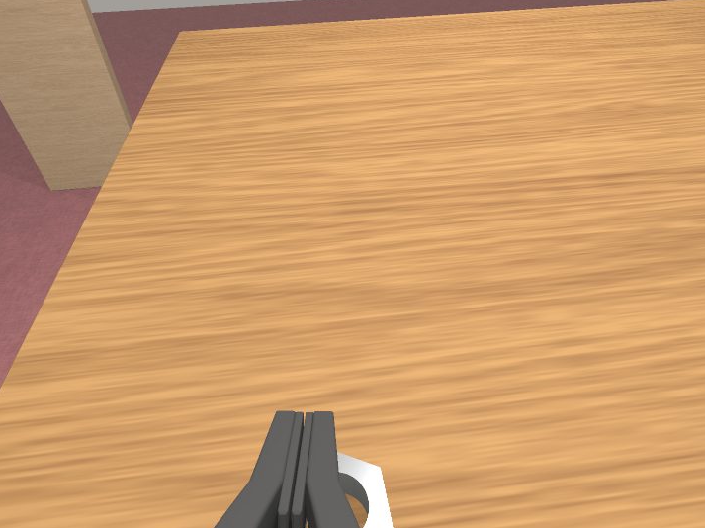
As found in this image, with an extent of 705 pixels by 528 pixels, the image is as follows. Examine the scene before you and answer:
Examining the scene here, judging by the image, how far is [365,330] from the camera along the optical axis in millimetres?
253

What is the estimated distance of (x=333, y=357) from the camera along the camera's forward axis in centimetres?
24.1

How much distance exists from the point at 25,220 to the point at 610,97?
77.66 inches

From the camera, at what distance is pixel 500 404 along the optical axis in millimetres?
218

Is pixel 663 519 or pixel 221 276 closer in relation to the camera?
pixel 663 519

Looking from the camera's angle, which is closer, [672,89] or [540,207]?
[540,207]

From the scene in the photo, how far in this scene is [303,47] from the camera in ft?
1.967

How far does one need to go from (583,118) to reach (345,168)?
0.238m

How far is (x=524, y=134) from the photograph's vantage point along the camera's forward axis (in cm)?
41.2

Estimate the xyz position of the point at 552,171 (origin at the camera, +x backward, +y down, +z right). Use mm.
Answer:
(-366, -74, 159)

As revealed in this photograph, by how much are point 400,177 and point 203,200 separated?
0.154 meters

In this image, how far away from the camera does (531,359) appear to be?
9.31 inches

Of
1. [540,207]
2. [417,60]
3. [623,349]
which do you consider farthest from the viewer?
[417,60]

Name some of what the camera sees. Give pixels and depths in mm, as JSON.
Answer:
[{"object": "nut", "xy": [365, 490], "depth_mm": 171}]

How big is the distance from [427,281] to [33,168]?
2.315 meters

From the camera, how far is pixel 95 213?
1.119ft

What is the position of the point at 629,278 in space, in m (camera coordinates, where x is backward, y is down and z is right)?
(-0.277, 0.009, 0.167)

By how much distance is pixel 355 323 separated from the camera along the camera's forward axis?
25.7 centimetres
